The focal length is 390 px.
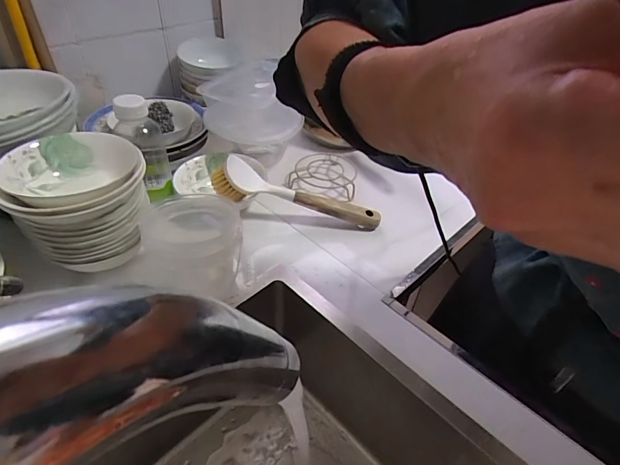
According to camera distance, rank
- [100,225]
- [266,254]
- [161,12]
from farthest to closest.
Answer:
[161,12] → [266,254] → [100,225]

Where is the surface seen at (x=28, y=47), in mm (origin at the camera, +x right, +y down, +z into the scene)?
(-428, -281, 592)

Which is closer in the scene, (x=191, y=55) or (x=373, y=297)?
(x=373, y=297)

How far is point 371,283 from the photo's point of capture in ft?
1.690

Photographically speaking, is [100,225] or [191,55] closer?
[100,225]

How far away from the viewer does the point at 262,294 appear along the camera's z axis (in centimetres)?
49.3

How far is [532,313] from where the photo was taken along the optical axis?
1.411 feet

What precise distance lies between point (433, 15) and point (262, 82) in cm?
52.3

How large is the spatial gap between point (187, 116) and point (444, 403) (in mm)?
637

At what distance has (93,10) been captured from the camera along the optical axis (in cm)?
69.1

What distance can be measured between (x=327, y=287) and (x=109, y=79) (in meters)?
0.658

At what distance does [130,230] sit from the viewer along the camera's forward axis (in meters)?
0.461

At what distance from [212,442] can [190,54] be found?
703mm

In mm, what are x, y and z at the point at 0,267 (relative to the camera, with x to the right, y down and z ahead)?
(-336, 38, 421)

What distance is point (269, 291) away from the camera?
49.7 cm

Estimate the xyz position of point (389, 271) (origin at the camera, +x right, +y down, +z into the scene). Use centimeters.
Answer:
(10.9, 5.4, 53.2)

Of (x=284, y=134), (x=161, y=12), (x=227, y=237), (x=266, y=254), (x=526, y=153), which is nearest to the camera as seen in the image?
(x=526, y=153)

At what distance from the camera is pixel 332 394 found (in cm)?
53.5

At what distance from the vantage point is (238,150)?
2.356ft

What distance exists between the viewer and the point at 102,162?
1.591 feet

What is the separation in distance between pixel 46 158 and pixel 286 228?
318 mm

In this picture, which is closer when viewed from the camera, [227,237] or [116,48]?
[227,237]

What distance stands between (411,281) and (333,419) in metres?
0.236
